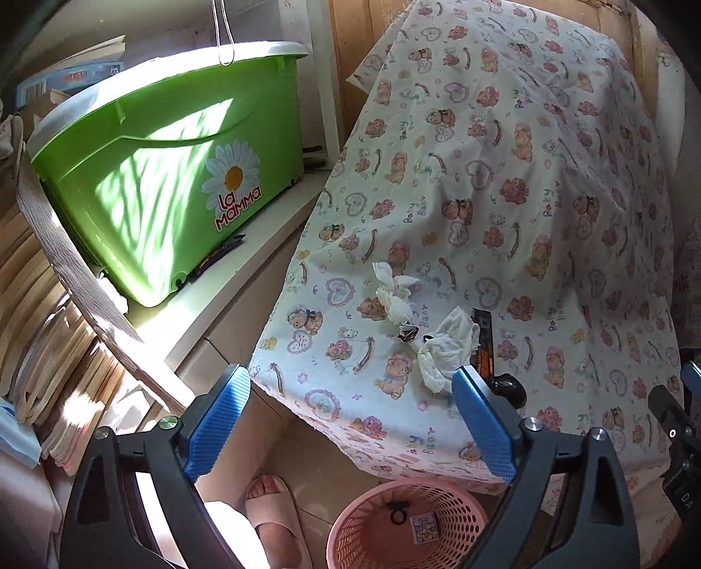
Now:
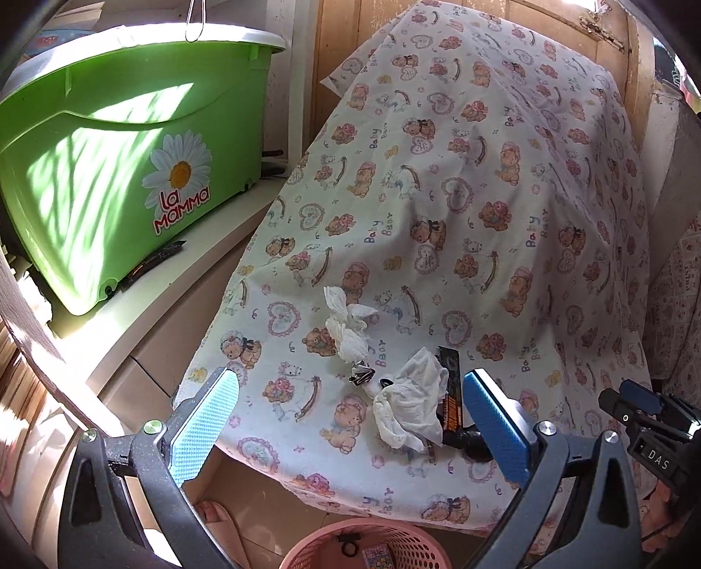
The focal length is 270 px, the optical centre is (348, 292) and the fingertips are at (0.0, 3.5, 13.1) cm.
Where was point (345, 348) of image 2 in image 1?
[393, 312]
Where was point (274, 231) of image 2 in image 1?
[325, 219]
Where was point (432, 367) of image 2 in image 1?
[465, 323]
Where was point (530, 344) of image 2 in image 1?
[556, 305]
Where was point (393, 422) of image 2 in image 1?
[434, 369]
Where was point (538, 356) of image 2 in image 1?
[564, 316]
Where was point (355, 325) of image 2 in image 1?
[401, 293]
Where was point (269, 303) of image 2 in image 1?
[327, 280]
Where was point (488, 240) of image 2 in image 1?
[510, 213]
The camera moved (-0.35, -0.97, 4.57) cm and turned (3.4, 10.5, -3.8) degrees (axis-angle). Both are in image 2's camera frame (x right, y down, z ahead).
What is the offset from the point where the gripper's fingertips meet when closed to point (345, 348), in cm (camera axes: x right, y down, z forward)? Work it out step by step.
Same point in image 1: (393, 312)
Lens distortion: small
With the camera's turn undone = (393, 312) rotated by (-3.4, -10.5, 3.8) degrees = (341, 329)
Parallax in y = 329 − 348 = -19 px
Pixels from centre = 329 − 292 = 37 px
Depth = (focal length × move down − pixels from centre × move ahead) / parallax = (270 × (-0.97) − 37 × 4.57) / (-19) = (-261.9 − 169.09) / (-19) = -430.99 / (-19) = 22.7 cm
Right of the camera = (x − centre x) × depth / focal length = (345 − 348) × 22.7 / 270 = -0.3 cm
Down from the camera = (y − centre y) × depth / focal length = (348 − 292) × 22.7 / 270 = 4.7 cm
From the fingertips = (right, down, depth) − fingertips = (-0.3, 4.7, 22.7) − (0.0, 3.5, 13.1) = (-0.3, 1.2, 9.6) cm
Between the fingers? no
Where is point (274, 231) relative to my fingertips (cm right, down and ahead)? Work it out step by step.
Same point in image 1: (325, 219)
Lens distortion: small
With the camera's turn undone = (325, 219) rotated by (-3.4, -10.5, 3.8) degrees = (279, 231)
Parallax in x = 279 − 274 = 5 px, too small to triangulate
Estimated depth ≈ 30.9 cm
Right of the camera ≈ -8.8 cm
Down from the camera ≈ -7.3 cm
From the fingertips = (right, down, depth) − fingertips = (-8.8, -7.3, 30.9) − (0.0, 3.5, 13.1) = (-8.8, -10.8, 17.8) cm
Between the fingers? no
